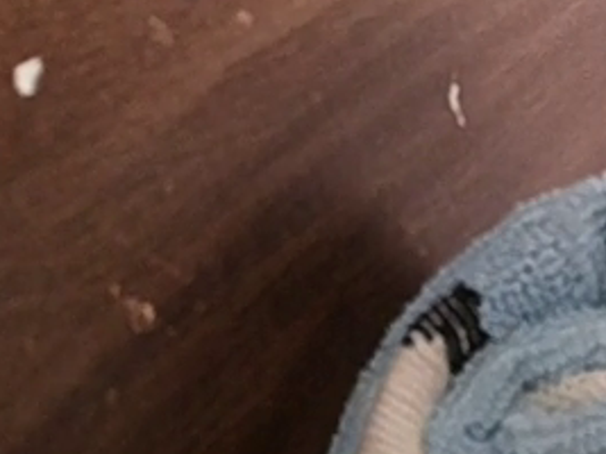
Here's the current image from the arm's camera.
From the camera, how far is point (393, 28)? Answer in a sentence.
The camera is 10.4 centimetres from point (393, 28).
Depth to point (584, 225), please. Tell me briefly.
About 8.5 centimetres from the camera.
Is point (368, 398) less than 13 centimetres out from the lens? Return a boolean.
true
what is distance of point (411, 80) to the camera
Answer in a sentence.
Its depth is about 10.7 centimetres.
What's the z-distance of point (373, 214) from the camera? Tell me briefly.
10.0 centimetres from the camera.
